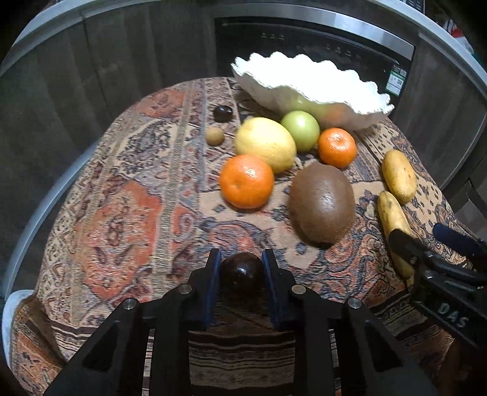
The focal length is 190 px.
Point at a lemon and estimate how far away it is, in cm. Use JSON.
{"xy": [261, 136], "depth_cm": 15.9}
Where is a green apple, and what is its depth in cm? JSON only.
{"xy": [300, 124], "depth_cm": 18.6}
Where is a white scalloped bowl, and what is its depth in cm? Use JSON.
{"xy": [293, 91], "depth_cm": 17.5}
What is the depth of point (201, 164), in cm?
19.9
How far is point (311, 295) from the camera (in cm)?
7.1
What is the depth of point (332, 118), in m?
0.19
